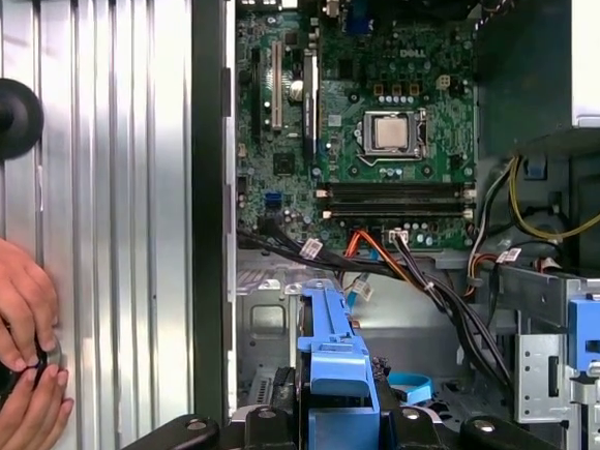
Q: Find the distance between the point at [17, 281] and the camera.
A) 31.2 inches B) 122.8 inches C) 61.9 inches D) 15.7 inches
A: D
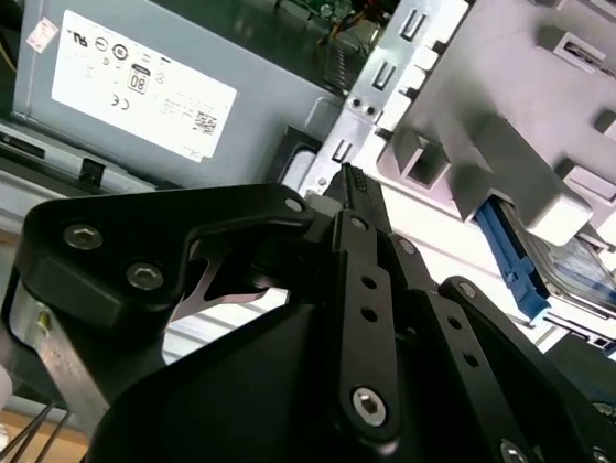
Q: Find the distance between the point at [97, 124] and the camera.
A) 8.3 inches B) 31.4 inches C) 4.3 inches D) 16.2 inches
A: A
